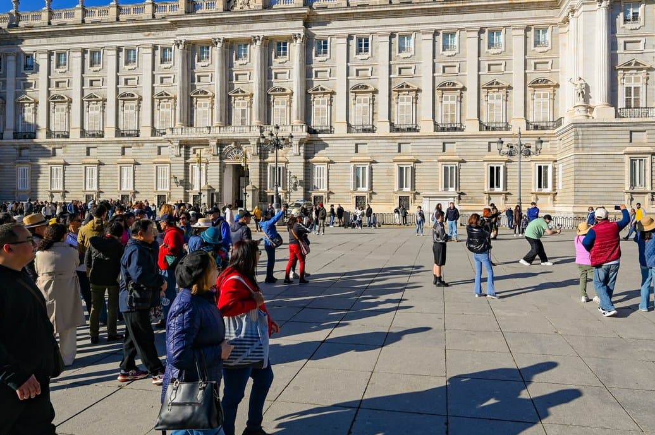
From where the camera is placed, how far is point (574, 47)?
101 ft

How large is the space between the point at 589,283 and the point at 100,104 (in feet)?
147

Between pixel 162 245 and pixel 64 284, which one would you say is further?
pixel 162 245

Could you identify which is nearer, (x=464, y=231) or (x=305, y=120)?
(x=464, y=231)

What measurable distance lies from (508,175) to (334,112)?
15450mm

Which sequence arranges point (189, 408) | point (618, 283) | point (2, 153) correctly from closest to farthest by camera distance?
point (189, 408)
point (618, 283)
point (2, 153)

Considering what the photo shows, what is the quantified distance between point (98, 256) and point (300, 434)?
395 cm

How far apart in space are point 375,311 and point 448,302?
1.61m

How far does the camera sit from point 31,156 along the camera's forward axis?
4508 cm

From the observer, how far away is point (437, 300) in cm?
889

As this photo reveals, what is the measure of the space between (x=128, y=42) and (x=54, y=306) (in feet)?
141

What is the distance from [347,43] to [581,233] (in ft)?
108

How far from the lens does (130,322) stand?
5.31 m

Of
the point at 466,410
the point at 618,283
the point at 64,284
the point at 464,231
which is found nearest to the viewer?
the point at 466,410

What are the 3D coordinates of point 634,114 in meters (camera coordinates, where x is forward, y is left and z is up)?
(28.20, -21.06, 7.06)

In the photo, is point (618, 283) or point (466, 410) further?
point (618, 283)

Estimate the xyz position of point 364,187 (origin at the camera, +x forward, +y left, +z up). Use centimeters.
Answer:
(3696, -323, 256)

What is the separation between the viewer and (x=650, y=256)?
7737 millimetres

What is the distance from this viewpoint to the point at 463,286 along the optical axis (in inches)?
401

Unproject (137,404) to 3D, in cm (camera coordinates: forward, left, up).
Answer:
(486, 188, -188)

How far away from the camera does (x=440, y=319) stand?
296 inches

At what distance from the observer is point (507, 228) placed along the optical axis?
29075 mm

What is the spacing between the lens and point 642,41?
28.6 m
